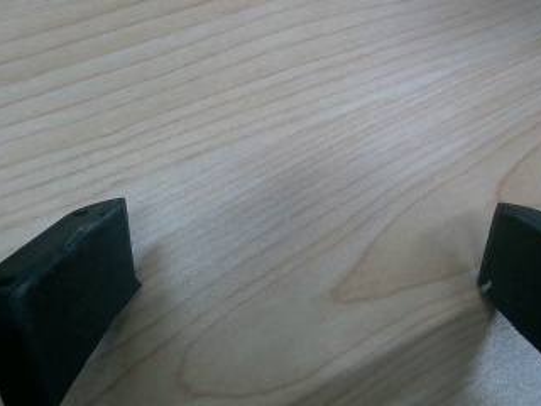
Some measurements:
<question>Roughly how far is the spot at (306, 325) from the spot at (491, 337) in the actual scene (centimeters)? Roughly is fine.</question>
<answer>About 5 cm, straight-line.</answer>
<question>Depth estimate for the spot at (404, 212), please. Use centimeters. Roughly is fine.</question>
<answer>The depth is 10 cm.</answer>
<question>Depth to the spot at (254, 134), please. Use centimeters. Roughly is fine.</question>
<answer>The camera is 12 cm from the spot at (254, 134).</answer>
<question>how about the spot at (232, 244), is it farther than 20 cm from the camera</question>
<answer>no</answer>
